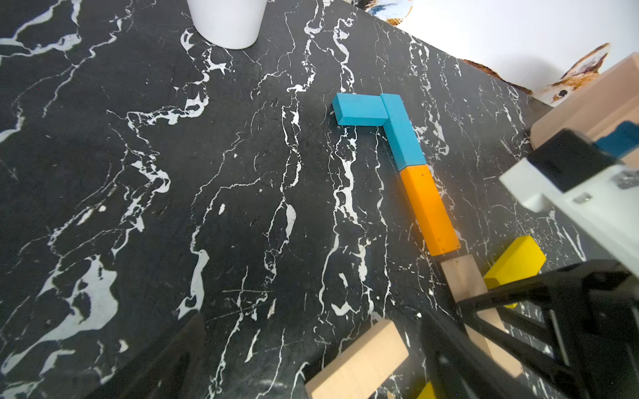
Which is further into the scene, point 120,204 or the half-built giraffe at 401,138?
the half-built giraffe at 401,138
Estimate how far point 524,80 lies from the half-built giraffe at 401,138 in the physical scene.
39.9 centimetres
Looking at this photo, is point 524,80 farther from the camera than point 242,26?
yes
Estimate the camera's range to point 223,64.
22.4 centimetres
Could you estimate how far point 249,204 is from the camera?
18.1 centimetres
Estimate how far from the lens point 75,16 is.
19.2 centimetres
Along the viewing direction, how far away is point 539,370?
13.4 centimetres
